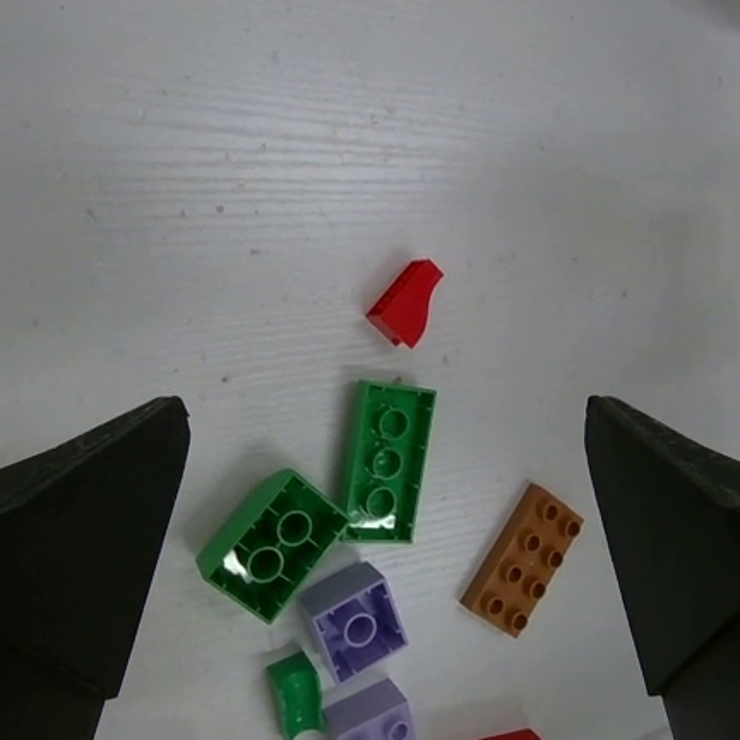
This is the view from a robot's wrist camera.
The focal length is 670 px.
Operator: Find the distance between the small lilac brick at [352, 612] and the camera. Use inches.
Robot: roughly 10.0 in
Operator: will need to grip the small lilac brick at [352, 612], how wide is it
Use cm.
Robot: roughly 3.3 cm
